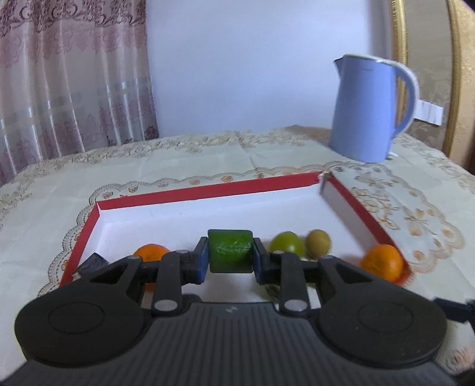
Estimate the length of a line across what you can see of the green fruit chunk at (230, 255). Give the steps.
True size ≈ 2.9 cm
Endpoints: (230, 229), (230, 272)
Size in pixels = 272 − 229 = 43 px
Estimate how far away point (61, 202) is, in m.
0.306
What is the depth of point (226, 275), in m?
0.196
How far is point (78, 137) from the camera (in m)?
0.736
